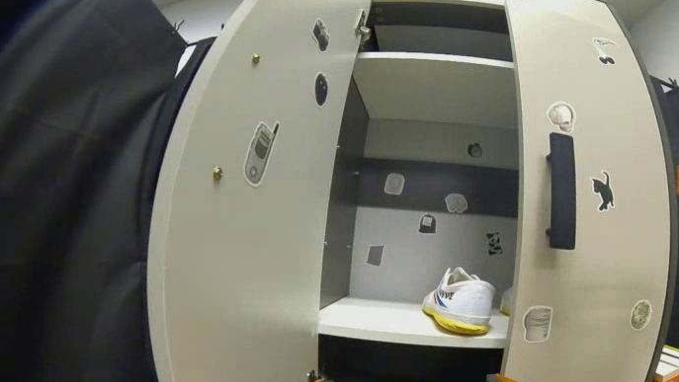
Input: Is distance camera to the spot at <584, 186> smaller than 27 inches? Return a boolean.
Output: true
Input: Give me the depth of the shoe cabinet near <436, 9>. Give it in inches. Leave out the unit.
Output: 19.6
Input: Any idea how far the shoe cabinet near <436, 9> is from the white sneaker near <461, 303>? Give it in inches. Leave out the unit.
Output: 23.1
